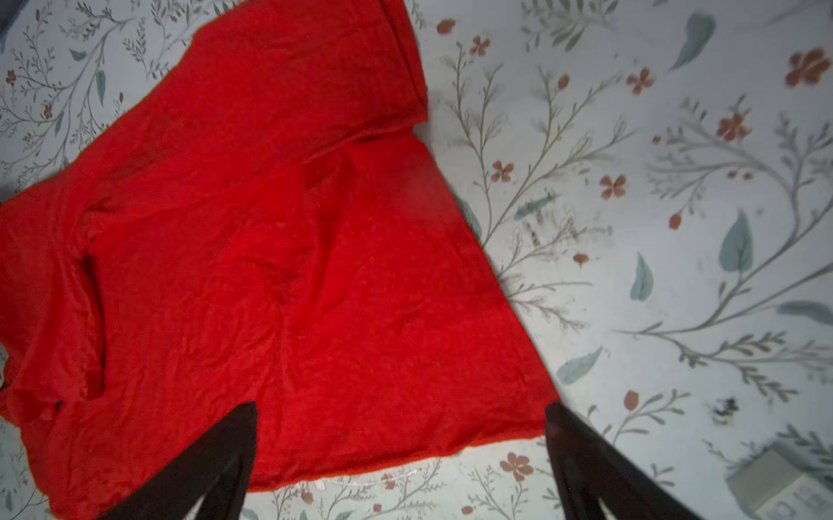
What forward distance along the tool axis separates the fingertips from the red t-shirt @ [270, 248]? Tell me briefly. Roughly 6.2 inches ahead of the tips.
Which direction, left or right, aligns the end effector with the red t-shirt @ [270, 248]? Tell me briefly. left
